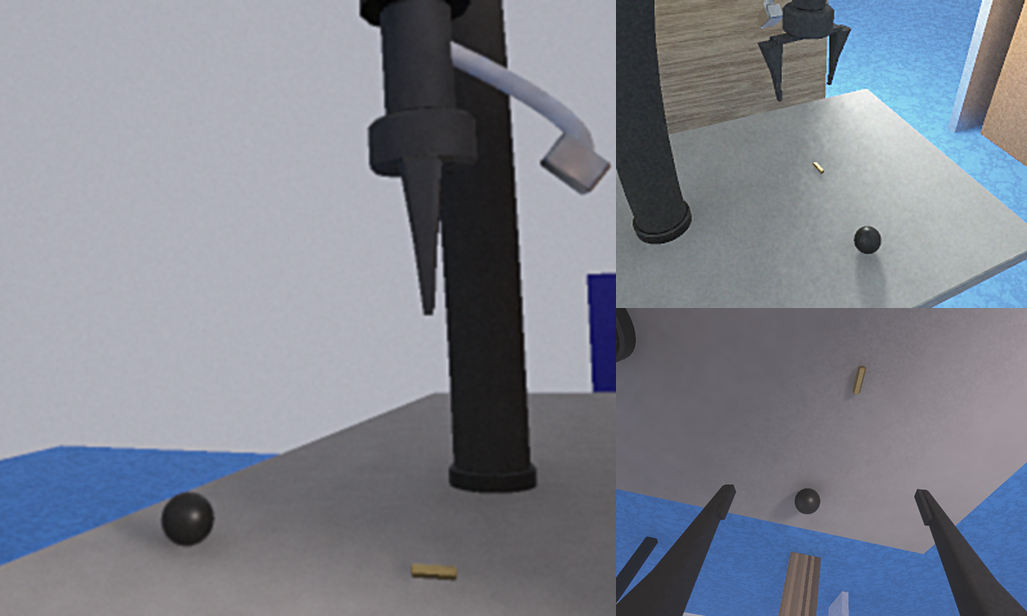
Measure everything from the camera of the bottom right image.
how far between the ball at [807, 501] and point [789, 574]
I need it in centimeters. 186 centimeters
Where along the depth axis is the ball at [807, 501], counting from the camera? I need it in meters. 0.36 meters
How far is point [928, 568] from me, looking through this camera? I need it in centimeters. 213 centimeters
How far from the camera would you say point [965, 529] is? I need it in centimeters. 171 centimeters
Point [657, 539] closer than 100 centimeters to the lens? No
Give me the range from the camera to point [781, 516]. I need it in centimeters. 45 centimeters
